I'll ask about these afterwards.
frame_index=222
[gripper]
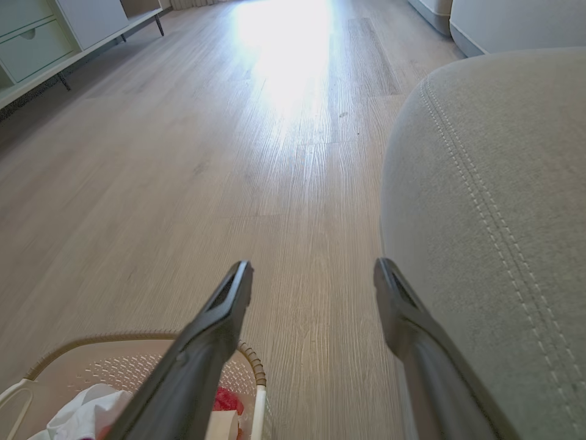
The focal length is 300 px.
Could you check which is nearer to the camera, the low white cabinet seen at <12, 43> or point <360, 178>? Point <360, 178>.
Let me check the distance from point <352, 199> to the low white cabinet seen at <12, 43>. About 1414 millimeters.
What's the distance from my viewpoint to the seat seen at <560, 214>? About 160 millimeters.
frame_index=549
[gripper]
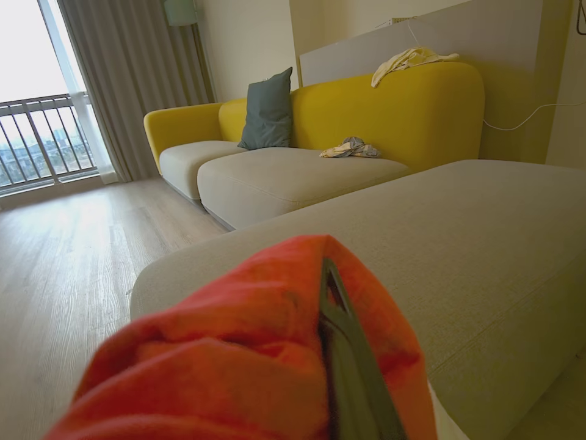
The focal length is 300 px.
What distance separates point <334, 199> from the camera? About 755 millimeters.
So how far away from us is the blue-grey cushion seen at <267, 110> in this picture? About 1694 millimeters.
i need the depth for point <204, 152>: About 1871 millimeters.
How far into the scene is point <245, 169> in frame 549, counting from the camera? About 1245 millimeters.
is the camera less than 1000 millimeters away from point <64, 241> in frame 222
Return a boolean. True
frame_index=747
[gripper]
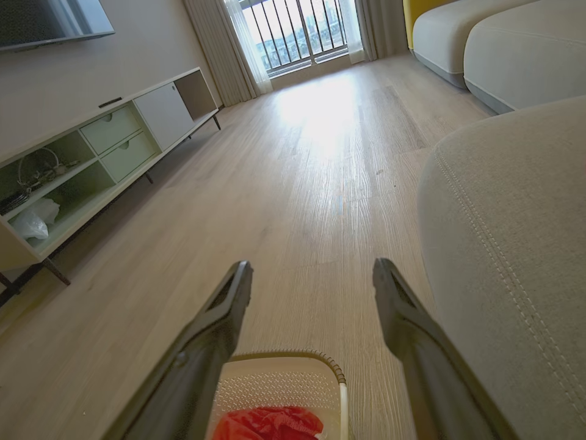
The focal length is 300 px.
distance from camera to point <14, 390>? About 840 millimeters.
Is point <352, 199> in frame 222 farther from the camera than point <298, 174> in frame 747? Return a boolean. False
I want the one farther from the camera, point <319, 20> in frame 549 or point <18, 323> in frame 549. Point <319, 20> in frame 549.
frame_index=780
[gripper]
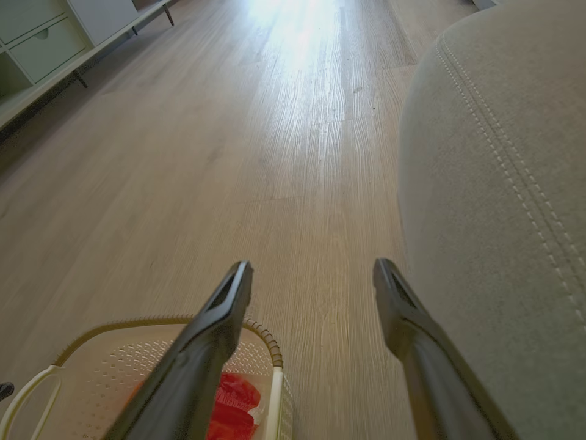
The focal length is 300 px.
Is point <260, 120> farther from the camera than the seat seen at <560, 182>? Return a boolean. True
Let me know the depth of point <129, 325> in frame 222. About 558 millimeters.
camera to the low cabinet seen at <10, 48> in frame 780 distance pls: About 1104 millimeters.
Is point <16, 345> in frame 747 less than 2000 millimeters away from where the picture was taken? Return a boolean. True
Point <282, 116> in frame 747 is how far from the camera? About 2294 millimeters.
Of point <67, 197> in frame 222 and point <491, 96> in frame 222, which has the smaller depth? Point <491, 96> in frame 222.
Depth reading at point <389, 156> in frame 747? About 1209 millimeters.
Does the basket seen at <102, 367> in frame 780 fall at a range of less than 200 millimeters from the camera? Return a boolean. False
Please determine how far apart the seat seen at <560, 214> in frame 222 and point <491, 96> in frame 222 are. About 139 millimeters.
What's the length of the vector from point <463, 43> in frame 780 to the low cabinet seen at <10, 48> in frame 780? About 1527 millimeters.
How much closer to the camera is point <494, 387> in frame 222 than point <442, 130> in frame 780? 104 millimeters.
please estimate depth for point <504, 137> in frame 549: About 1065 millimeters.
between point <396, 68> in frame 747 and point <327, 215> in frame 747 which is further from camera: Point <396, 68> in frame 747.
